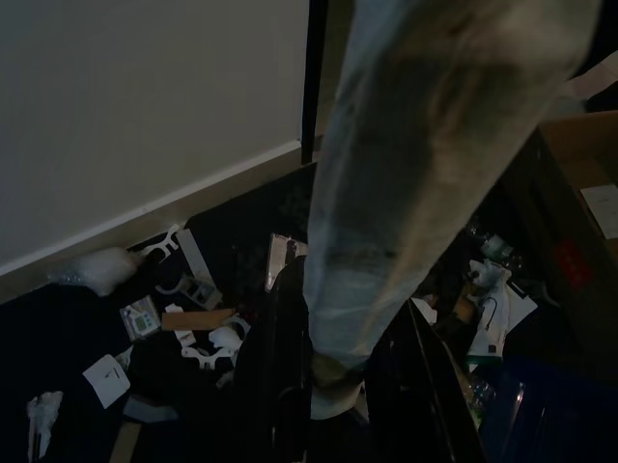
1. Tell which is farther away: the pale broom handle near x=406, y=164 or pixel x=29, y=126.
pixel x=29, y=126
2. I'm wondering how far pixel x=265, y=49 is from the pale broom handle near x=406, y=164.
19.1 inches
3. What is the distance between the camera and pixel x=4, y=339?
21.9 inches
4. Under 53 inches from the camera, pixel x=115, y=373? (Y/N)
Y
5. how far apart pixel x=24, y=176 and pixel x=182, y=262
10.0 inches
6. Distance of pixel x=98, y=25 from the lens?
13.7 inches
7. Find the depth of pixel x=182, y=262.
24.7 inches
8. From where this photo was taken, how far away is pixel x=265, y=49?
18.7 inches
